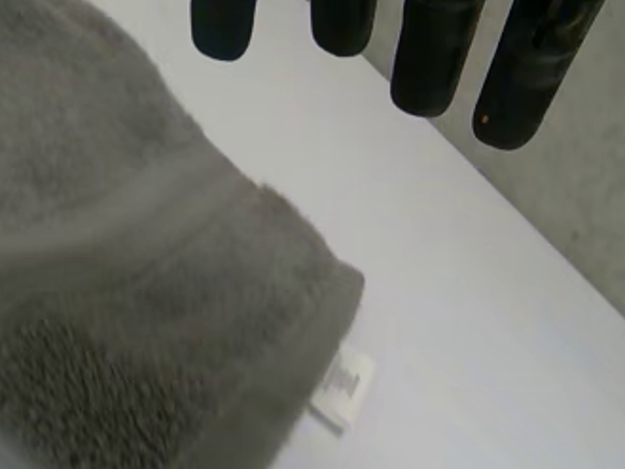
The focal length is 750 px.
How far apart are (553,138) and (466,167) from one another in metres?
0.07

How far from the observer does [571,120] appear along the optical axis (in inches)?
25.06

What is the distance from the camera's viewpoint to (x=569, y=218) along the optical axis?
0.65 metres

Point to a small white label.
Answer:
(345, 388)

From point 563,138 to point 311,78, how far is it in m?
0.21

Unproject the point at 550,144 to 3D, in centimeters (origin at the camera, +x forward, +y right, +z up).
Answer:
(64.6, 18.8, 7.0)

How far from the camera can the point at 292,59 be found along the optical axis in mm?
571

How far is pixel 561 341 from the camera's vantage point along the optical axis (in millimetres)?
542

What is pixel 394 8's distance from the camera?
0.66 meters

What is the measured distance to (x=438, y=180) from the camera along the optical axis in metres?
0.59

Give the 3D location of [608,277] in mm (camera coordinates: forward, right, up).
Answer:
(652, 239, -37)

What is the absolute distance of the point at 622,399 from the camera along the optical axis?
544 mm

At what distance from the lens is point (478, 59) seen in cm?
64.6
